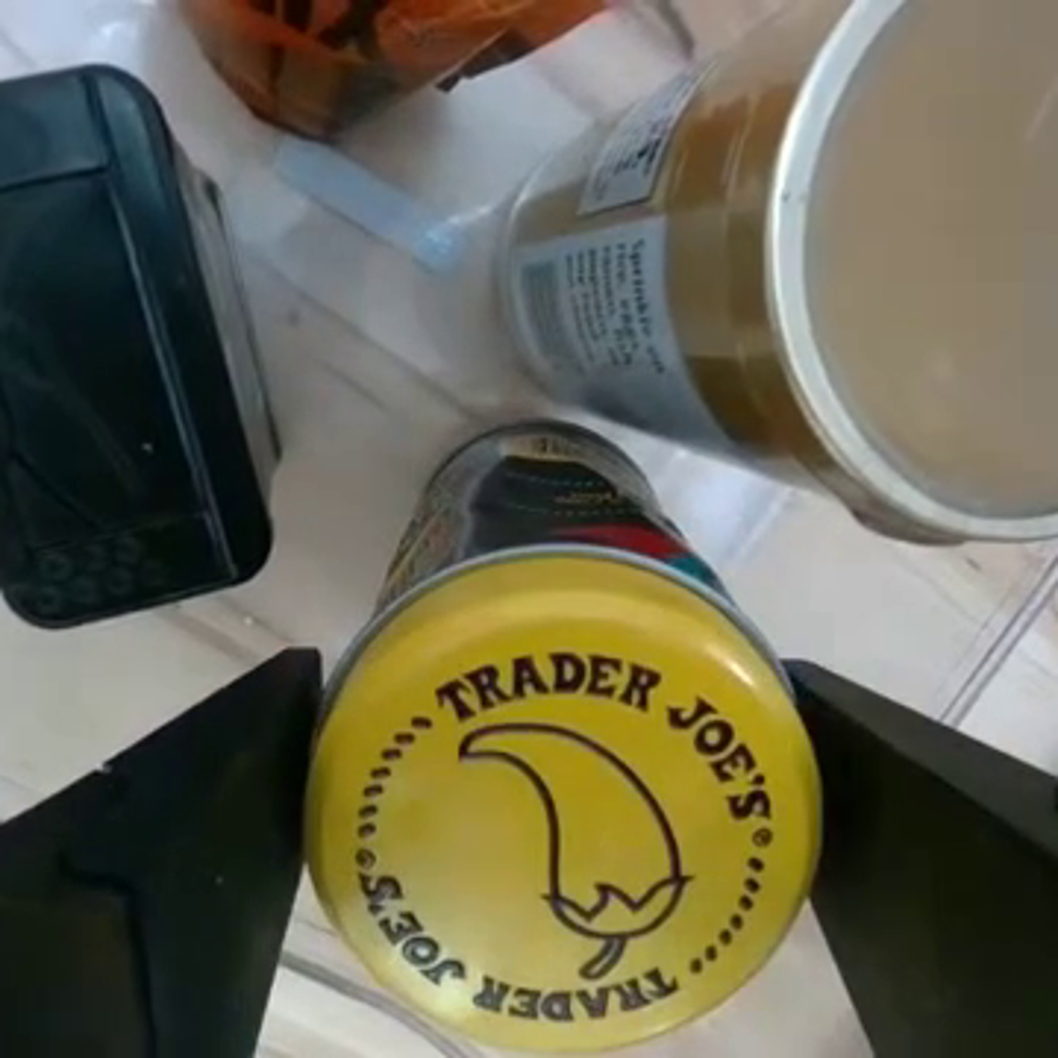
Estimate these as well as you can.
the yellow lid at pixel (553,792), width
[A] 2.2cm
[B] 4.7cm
B
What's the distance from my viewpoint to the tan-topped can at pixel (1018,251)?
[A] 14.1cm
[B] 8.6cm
B
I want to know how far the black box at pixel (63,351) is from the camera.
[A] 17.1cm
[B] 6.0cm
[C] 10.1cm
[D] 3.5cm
C
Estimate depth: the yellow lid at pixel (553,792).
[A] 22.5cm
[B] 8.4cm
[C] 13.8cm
B
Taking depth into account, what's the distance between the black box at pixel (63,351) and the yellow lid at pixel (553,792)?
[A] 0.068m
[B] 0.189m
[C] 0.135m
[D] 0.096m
A
